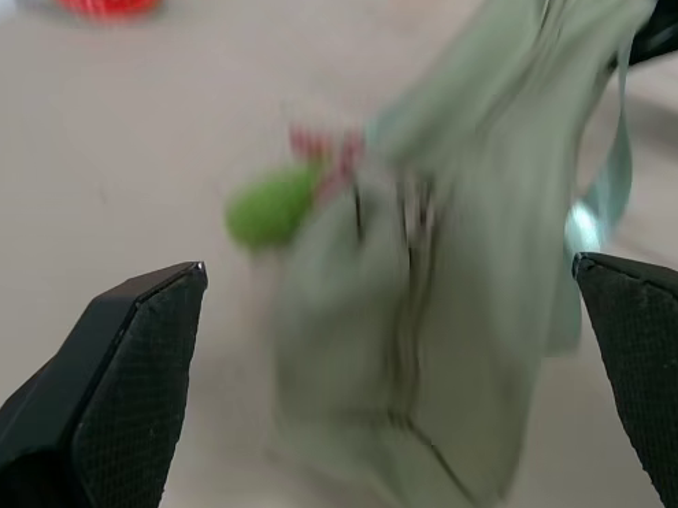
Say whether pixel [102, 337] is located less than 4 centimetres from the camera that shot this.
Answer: nope
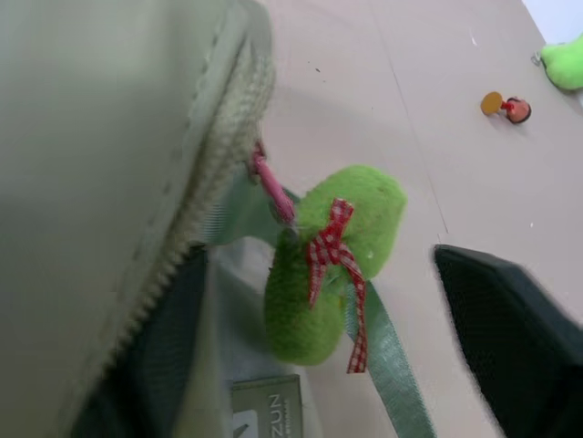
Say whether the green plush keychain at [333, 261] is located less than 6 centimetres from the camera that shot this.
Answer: nope
